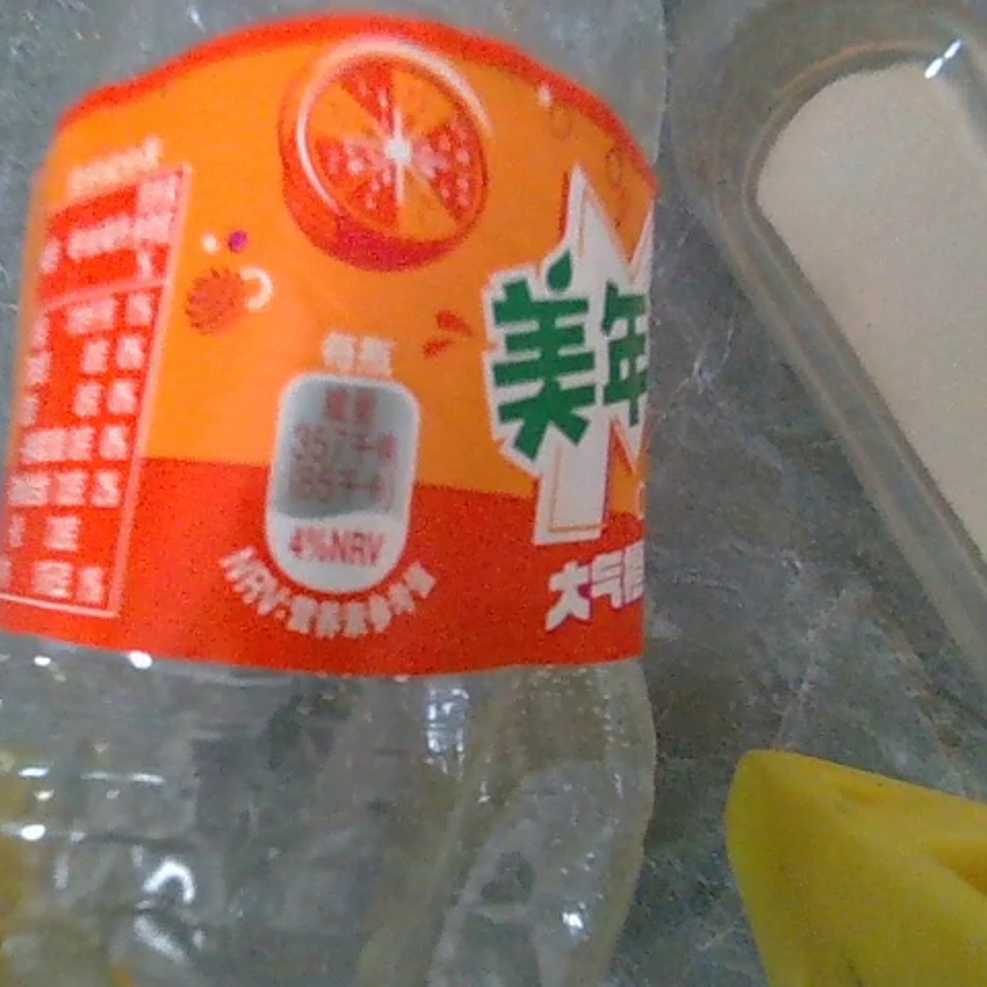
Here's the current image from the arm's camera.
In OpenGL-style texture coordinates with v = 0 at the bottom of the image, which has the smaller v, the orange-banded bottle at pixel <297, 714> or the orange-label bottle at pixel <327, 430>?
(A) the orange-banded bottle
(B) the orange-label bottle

(A)

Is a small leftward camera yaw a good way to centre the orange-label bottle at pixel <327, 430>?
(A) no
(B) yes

(B)

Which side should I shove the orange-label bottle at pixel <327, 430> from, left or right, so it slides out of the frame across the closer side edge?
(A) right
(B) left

(A)

